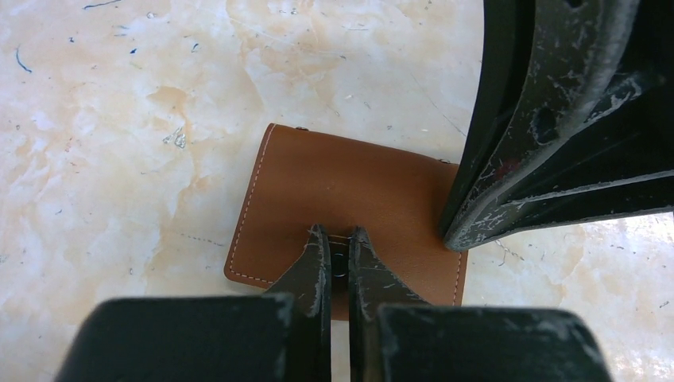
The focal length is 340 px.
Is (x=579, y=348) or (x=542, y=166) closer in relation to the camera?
(x=579, y=348)

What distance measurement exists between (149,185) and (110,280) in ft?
0.156

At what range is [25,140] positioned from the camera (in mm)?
175

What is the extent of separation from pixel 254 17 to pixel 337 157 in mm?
109

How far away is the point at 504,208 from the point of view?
0.122m

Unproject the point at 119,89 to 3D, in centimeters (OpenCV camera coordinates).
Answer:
(-12.1, -5.5, 18.5)

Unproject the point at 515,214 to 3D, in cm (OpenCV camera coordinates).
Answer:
(6.4, 0.9, 12.7)

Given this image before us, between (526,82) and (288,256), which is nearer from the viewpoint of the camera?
(526,82)

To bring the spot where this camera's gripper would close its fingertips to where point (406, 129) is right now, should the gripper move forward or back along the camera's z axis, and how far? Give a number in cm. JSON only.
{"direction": "forward", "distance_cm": 3.8}

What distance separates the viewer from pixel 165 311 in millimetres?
33

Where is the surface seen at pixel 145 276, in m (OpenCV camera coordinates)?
(-0.092, 0.040, 0.159)

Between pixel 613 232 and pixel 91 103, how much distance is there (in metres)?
0.285

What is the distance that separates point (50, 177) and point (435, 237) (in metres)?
0.191

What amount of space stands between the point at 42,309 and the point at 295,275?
141 millimetres

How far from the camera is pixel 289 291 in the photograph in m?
0.081

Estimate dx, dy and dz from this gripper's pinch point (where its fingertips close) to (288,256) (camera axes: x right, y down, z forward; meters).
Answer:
(-0.024, 0.009, 0.001)

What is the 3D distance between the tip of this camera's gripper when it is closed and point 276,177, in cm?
4.1

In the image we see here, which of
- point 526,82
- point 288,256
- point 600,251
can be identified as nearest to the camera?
point 526,82

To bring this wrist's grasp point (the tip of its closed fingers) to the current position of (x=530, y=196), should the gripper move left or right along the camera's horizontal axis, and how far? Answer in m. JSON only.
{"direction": "right", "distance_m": 0.062}

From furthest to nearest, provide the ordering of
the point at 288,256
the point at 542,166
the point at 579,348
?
the point at 288,256
the point at 542,166
the point at 579,348

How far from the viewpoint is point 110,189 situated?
0.170 m

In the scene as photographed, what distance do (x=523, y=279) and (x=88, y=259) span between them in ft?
0.686

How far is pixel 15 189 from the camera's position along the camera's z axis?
0.167 m

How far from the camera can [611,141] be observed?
0.099m

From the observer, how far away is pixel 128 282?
0.158m

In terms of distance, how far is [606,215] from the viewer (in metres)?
0.114

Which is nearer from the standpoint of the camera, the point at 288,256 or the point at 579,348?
the point at 579,348
